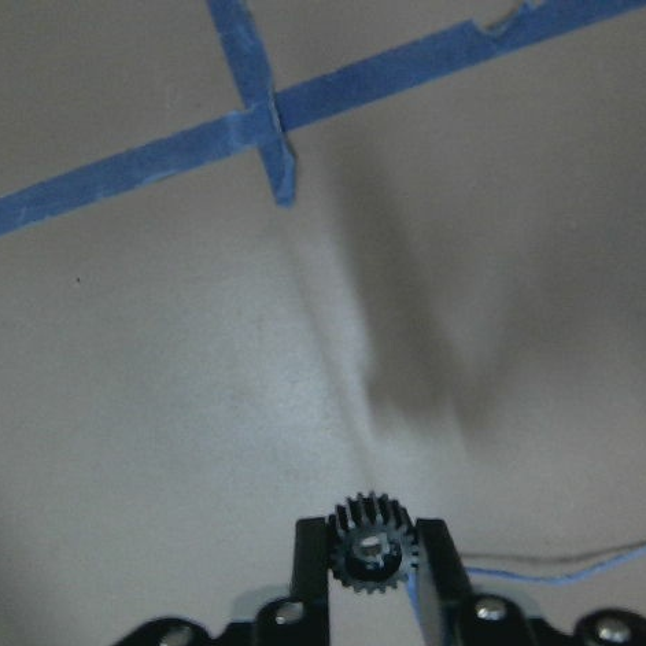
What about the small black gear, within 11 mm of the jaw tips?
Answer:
no
